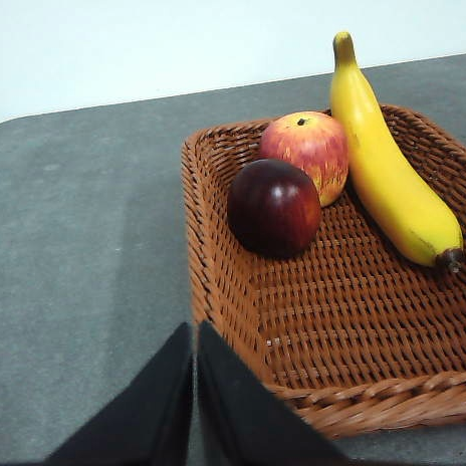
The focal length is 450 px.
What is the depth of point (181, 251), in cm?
35.5
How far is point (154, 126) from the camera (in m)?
0.609
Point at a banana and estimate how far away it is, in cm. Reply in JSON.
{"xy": [389, 176], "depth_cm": 31.7}
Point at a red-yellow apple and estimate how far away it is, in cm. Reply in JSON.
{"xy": [308, 150], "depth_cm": 32.9}
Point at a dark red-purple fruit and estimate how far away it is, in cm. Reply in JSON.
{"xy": [273, 208], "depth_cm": 29.4}
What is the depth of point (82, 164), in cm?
52.2
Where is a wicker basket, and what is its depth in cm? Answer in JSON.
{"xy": [238, 316], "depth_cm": 24.3}
